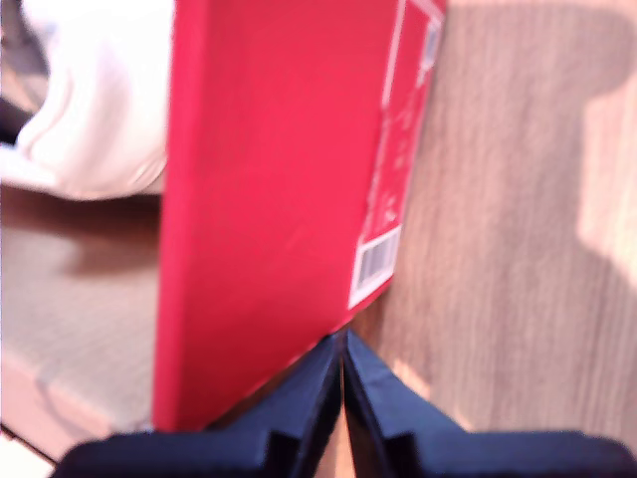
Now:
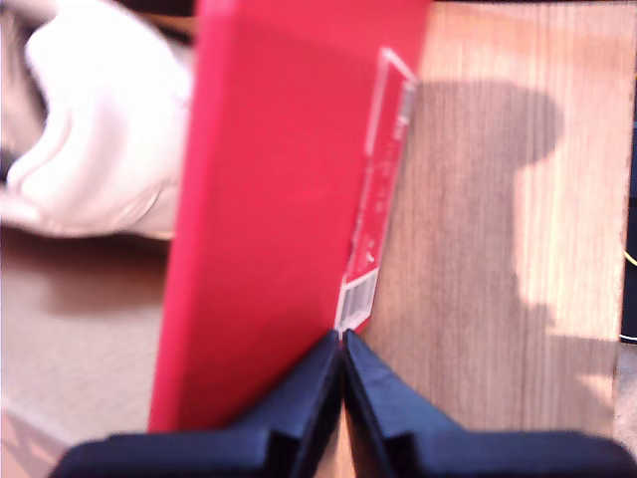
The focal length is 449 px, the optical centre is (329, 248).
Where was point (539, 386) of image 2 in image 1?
[618, 327]
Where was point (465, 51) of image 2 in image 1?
out of view
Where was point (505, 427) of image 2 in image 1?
[572, 368]
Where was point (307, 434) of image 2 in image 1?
on the gripper
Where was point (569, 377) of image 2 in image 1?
out of view
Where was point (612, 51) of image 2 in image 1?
out of view
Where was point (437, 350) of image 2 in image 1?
[503, 283]
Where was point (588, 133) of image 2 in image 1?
out of view
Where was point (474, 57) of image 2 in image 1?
out of view
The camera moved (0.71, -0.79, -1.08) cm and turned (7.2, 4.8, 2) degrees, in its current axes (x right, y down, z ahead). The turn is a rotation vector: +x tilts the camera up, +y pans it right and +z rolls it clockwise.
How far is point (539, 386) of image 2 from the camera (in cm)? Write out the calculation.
In image 1: (618, 327)
Lens distortion: small
With the camera's turn undone = (618, 327) rotated by (-7.2, -4.8, -2) degrees = (578, 372)
Shift in x = 578 - 539 = 39 px
Pixels from centre = 578 - 329 = 249 px
Depth = (focal length * move right - pixels from centre * move ahead) / shift = (449 * 0.71 - 249 * (-1.08)) / 39 = (318.79 - (-268.92)) / 39 = 587.71 / 39 = 15.1 cm
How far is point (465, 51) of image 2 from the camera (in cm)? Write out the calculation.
In image 1: out of view, so can't triangulate
Depth by eye ~ 15.9 cm
